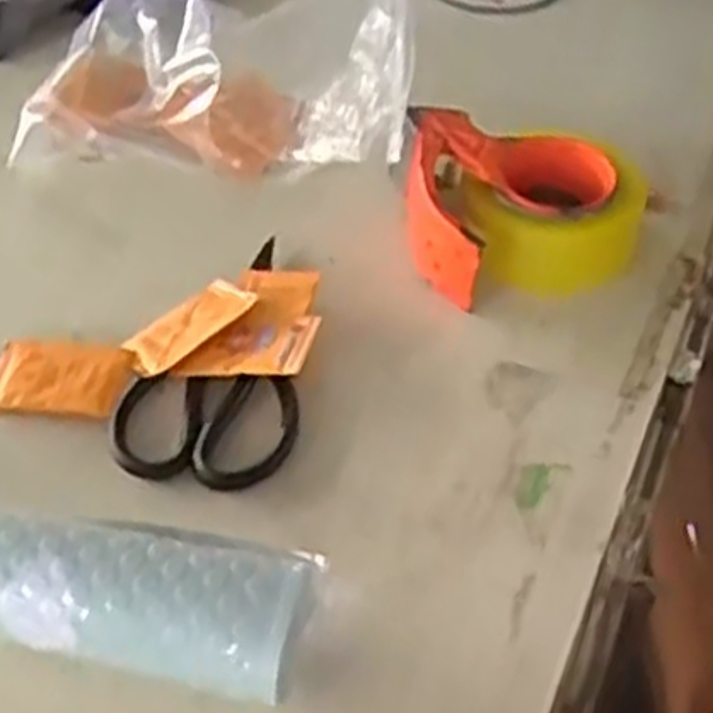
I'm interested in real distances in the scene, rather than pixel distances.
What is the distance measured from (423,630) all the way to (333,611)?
0.153ft

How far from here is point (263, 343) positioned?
2.320 feet

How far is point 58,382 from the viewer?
2.262ft

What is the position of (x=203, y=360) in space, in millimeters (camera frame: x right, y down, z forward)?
(-91, 3, 700)

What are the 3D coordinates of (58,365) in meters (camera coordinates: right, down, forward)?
(-0.176, 0.006, 0.697)

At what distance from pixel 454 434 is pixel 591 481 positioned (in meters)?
0.084

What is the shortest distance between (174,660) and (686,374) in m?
0.382

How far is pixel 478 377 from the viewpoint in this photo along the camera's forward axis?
2.365 feet

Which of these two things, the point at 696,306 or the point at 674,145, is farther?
the point at 674,145

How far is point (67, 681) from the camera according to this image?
0.544 metres

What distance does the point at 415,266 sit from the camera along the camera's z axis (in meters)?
0.784

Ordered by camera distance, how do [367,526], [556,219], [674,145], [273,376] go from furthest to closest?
[674,145] > [556,219] > [273,376] > [367,526]

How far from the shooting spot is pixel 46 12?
1026 millimetres

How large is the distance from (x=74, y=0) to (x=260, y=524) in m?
0.612

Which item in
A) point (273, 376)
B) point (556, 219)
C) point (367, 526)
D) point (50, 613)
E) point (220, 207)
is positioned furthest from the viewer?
point (220, 207)

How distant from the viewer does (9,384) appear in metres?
0.690

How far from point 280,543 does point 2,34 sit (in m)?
0.572

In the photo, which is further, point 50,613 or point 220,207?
point 220,207

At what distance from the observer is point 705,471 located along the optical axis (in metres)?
1.192

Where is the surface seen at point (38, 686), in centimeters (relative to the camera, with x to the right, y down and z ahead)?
(-14.7, 15.3, 54.4)

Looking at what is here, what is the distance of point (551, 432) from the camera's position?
691 mm

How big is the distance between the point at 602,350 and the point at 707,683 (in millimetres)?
590

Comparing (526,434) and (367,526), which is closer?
(367,526)
